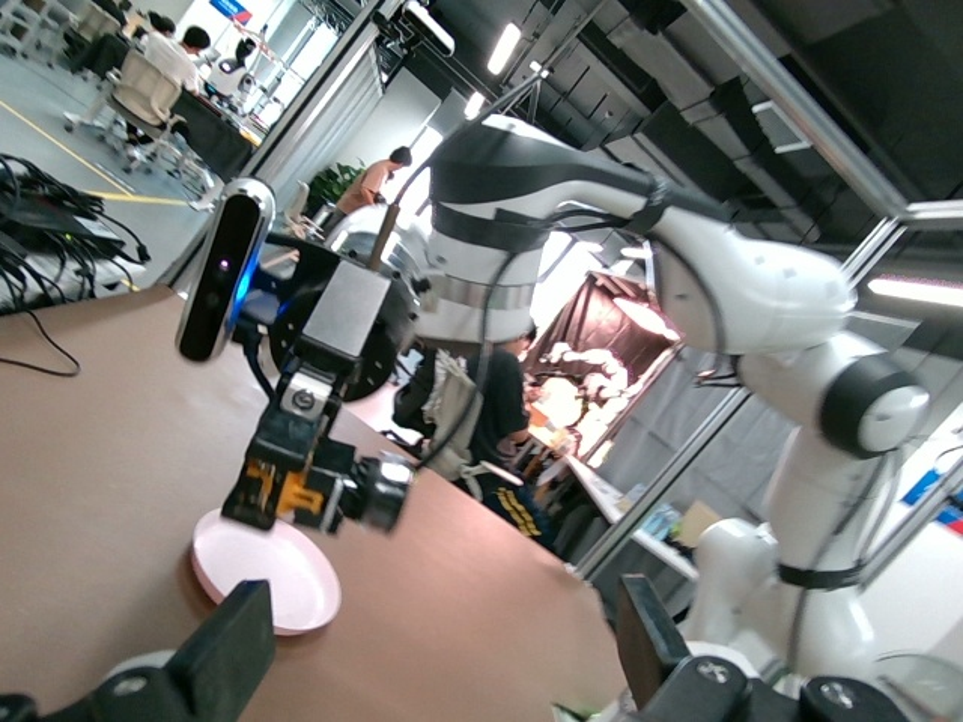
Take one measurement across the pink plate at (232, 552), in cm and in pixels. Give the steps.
Physical size ≈ 18.8 cm
Edges: (195, 532), (338, 609)
Apparent size = √((338 - 195)² + (609 - 532)²) = 162 px
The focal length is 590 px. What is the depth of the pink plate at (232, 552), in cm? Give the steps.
Distance from the camera = focal length · physical size / apparent size = 590 · 18.8 / 162 = 68.5 cm
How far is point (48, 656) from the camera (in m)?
0.445
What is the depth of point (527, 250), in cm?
45.5
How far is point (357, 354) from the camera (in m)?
0.337
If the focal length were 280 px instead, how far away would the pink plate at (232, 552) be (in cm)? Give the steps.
Distance from the camera = focal length · physical size / apparent size = 280 · 18.8 / 162 = 32.5 cm
